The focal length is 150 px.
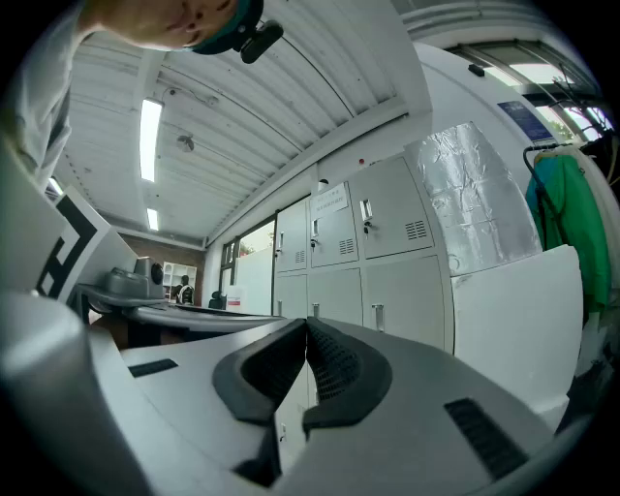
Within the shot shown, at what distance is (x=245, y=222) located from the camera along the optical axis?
113.78 inches

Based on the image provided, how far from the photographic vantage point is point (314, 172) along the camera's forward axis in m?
1.600

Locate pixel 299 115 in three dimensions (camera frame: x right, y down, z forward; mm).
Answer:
(-74, -1336, 1225)

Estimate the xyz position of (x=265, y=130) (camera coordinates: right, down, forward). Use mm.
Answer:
(-458, -1277, 1357)

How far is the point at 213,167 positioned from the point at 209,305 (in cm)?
266.8

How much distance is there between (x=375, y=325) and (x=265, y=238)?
2.486 m

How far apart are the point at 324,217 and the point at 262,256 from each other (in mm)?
2069

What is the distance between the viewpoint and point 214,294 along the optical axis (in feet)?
8.952

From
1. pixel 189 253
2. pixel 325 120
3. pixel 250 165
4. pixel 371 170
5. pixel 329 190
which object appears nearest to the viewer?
pixel 371 170

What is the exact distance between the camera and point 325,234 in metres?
0.745

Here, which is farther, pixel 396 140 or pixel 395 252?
pixel 396 140

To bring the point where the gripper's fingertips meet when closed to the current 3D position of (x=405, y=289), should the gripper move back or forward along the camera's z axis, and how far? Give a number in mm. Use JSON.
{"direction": "forward", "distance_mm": 337}

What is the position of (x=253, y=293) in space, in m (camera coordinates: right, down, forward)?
(-0.994, 0.897, 2.546)

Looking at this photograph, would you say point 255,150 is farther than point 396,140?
Yes

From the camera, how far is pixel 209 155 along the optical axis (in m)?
1.553

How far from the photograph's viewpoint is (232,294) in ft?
6.031

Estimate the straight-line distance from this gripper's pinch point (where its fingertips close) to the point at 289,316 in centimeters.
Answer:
77.5

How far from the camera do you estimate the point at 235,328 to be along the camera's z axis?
0.264 ft

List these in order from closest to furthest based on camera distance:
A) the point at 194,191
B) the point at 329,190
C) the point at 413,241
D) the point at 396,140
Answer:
the point at 413,241 → the point at 329,190 → the point at 396,140 → the point at 194,191

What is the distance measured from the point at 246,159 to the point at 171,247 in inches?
150.82

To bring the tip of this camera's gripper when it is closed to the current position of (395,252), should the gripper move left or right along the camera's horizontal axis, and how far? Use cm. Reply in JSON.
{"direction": "right", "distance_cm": 33.7}

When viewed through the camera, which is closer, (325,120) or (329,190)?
(329,190)

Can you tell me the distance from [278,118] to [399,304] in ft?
6.027

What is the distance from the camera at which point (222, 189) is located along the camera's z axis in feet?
7.383

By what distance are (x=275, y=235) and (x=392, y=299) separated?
2.045m

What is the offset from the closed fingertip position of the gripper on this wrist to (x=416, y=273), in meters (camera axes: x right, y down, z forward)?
(0.382, 0.047, 0.324)

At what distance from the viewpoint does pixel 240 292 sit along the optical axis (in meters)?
1.862
